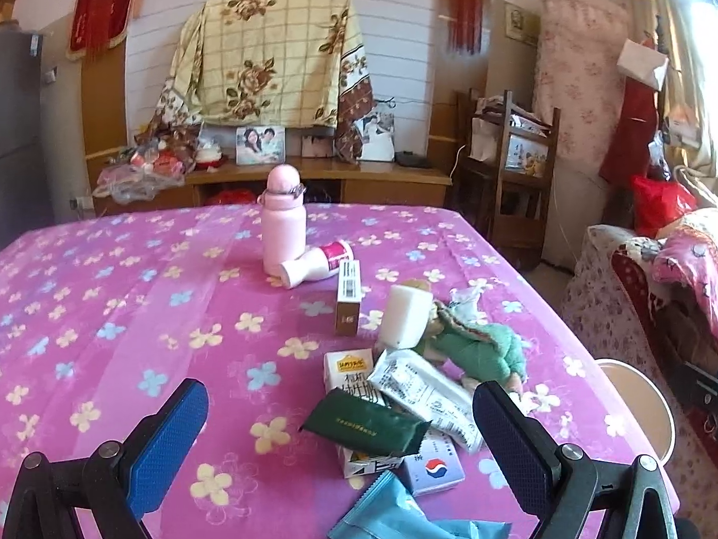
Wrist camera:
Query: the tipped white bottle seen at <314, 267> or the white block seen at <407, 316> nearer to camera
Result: white block
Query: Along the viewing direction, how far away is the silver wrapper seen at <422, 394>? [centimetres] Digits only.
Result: 26.6
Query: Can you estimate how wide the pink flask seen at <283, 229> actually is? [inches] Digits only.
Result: 2.6
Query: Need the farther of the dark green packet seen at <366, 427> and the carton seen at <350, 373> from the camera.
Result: carton
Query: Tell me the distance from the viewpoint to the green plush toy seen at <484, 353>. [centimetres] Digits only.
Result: 27.5
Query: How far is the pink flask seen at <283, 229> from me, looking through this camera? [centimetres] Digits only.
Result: 44.2
